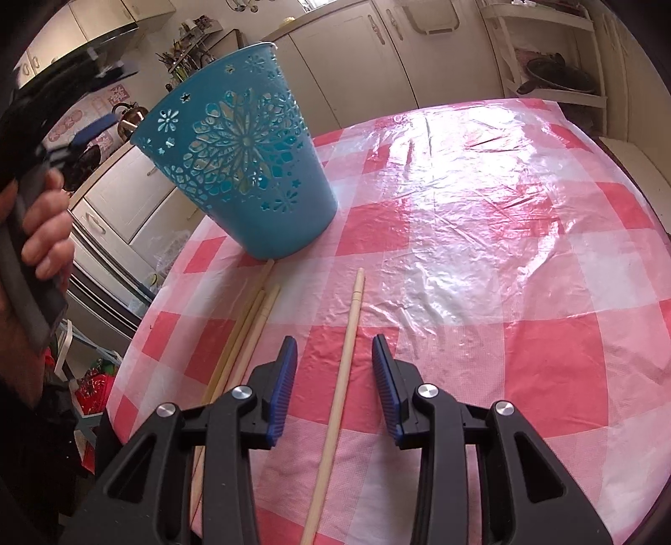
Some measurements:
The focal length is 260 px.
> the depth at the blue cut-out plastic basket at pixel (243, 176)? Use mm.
Approximately 156 millimeters.
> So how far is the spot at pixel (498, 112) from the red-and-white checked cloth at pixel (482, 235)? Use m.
Around 0.224 meters, point to point.
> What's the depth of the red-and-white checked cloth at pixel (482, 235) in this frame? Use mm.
That's 144 millimeters.
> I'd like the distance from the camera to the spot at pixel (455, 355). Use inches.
Its depth is about 4.3 inches.
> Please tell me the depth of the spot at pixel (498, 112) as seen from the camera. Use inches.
Maybe 8.7 inches.
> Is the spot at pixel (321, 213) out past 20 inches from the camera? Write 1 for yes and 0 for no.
0
